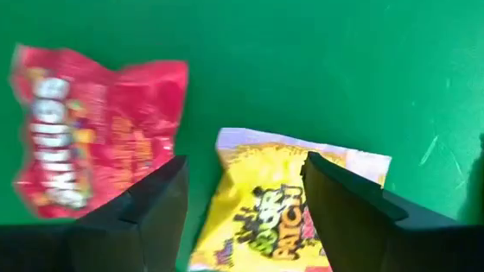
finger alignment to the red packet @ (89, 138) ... 63 mm to the left; 9 mm up.
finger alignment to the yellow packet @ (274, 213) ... 12 mm to the right; 28 mm down.
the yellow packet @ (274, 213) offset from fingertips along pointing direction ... 5 mm.
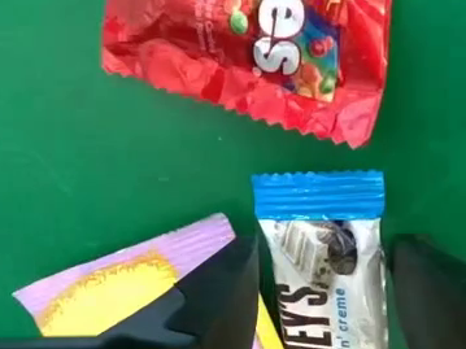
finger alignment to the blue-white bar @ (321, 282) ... 3 mm to the left; 3 mm down.
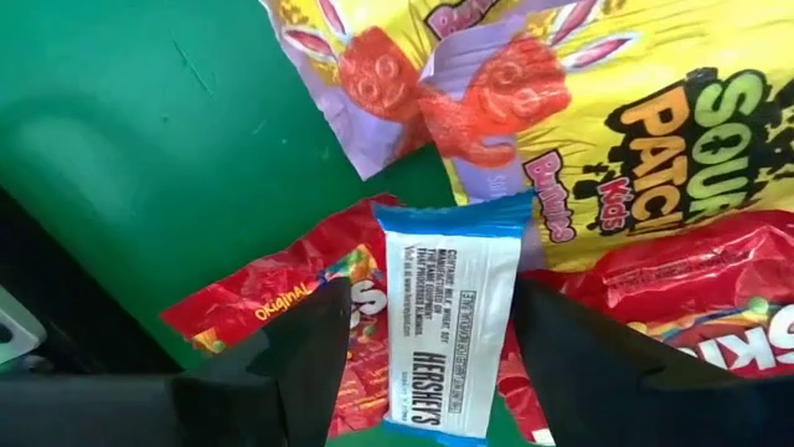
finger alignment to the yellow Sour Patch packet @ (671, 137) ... 39 mm to the right; 46 mm up.
